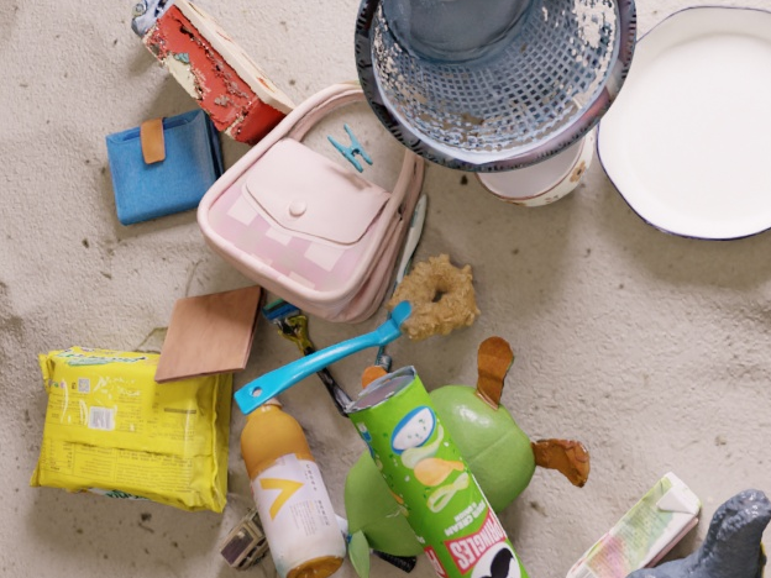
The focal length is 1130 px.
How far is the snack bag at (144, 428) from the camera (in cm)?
119.3
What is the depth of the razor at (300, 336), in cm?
113.5
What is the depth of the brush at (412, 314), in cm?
104.7
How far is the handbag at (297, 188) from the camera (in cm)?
112.9
